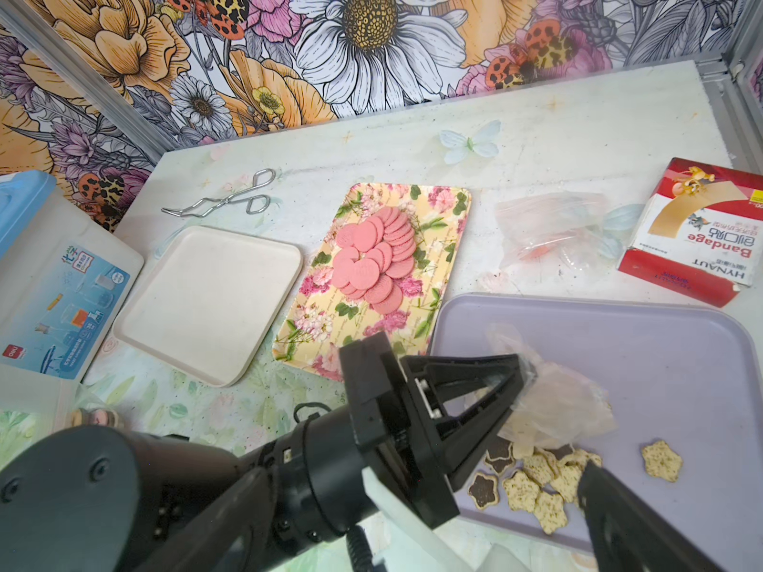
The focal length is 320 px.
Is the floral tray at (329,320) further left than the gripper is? yes
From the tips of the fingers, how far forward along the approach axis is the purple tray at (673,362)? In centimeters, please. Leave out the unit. 19.8
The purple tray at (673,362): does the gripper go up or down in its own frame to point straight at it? down
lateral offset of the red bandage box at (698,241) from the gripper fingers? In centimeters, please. right by 27.4
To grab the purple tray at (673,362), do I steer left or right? right
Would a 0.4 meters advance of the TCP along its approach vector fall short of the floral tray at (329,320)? no
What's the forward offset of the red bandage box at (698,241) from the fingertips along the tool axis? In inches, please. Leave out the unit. 10.1
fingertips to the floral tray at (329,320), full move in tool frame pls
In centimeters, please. left by 13.7 / down by 13.1 / forward by 31.4
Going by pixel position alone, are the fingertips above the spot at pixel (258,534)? yes
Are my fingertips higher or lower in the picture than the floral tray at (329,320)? lower
